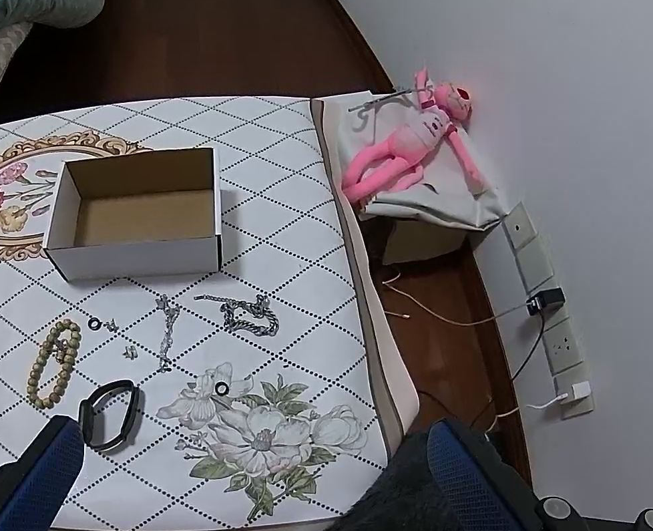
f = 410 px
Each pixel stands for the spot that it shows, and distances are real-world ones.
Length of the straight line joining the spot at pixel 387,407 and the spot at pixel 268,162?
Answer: 33 cm
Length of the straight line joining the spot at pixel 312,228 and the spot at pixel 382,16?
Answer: 114 cm
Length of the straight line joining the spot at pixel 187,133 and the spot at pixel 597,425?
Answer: 84 cm
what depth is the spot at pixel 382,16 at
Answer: 124 cm
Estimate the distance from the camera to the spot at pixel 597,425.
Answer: 60 cm
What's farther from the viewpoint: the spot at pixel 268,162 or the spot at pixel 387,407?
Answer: the spot at pixel 268,162
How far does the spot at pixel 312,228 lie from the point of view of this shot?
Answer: 48 cm
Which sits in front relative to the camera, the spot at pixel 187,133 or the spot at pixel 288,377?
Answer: the spot at pixel 288,377
